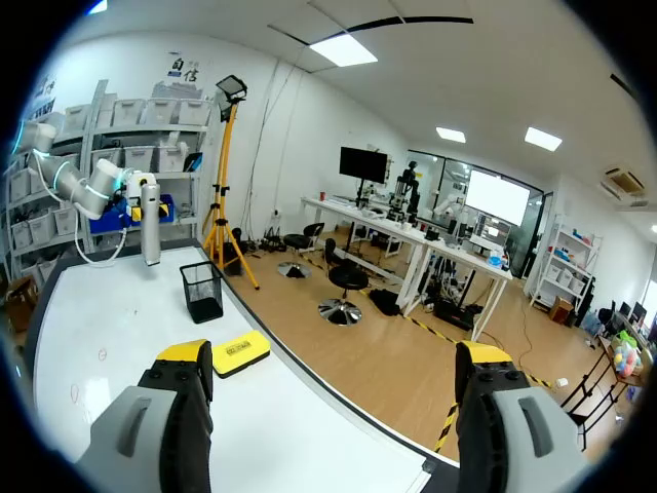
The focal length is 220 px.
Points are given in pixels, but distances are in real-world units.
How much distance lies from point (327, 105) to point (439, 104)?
1803 millimetres

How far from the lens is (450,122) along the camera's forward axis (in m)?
3.075

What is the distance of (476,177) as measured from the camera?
5.217 feet

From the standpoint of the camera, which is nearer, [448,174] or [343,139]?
[343,139]

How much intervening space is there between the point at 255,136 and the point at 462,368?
112.56 inches

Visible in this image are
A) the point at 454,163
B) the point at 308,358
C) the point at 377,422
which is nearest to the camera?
the point at 377,422

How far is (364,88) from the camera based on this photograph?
9.080 ft

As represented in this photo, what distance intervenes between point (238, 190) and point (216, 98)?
1.246m

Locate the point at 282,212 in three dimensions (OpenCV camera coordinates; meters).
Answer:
(-0.747, -0.573, 3.077)

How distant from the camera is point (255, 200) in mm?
2649

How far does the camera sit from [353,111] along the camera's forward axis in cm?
337.9

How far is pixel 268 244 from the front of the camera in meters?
2.770

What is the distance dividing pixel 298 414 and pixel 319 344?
4.054ft

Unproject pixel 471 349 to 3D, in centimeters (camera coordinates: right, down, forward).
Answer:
(7.0, 5.0, 8.5)

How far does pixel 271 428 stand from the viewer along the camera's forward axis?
0.211m

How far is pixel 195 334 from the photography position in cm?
33.3

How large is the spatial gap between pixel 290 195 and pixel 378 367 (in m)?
2.565

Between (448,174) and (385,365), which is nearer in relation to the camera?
(385,365)

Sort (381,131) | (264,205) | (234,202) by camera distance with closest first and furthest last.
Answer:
(234,202), (264,205), (381,131)

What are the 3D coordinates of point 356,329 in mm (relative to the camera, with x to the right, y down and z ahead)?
(182, 619, 1643)

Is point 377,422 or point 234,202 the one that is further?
point 234,202

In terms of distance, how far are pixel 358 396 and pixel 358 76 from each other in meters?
3.636

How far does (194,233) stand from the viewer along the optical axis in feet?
6.422
